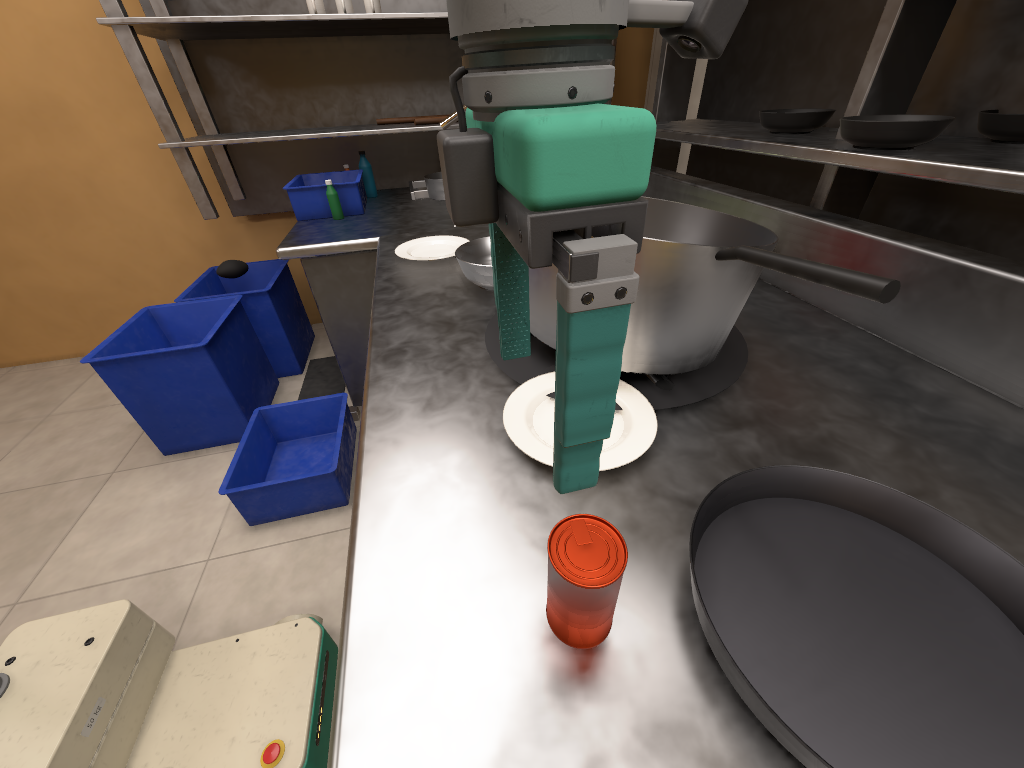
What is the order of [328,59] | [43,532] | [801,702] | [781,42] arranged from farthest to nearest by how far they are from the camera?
1. [328,59]
2. [43,532]
3. [781,42]
4. [801,702]

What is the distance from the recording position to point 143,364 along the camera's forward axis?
1.63 meters

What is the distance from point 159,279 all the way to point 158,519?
176.7 centimetres

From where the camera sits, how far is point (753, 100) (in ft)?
4.63

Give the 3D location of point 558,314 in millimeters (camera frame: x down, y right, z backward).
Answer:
(-28, 19, -158)

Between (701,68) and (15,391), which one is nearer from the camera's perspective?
(701,68)

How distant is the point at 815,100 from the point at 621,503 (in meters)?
1.46

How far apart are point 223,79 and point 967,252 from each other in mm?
2957

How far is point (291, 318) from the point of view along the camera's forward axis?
7.851ft

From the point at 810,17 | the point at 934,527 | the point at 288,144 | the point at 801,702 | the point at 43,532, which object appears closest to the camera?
the point at 801,702

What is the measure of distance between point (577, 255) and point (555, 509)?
43.0cm

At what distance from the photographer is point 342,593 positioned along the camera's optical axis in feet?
4.38

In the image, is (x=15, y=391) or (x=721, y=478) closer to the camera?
(x=721, y=478)

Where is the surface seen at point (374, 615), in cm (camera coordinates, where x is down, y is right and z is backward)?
(24.2, -14.4, -41.4)

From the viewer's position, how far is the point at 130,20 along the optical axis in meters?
1.48

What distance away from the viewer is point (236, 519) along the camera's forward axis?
5.217ft

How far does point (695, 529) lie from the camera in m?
0.43

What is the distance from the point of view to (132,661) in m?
0.89

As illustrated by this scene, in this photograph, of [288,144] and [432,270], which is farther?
[288,144]

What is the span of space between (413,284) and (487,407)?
0.61m

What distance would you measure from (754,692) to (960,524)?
12.45 inches

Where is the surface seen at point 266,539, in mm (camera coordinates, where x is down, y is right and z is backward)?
(594, -937, -1511)

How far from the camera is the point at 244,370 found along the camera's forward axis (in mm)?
1955
